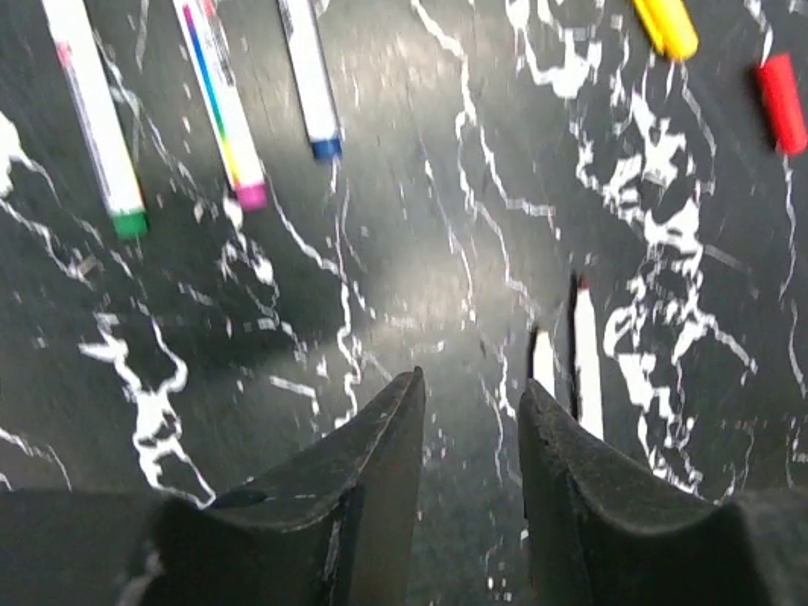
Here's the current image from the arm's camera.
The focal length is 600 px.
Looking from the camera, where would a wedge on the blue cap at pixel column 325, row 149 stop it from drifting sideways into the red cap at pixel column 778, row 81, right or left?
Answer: right
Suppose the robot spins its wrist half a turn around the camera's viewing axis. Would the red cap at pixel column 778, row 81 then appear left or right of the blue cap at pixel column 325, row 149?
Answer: left
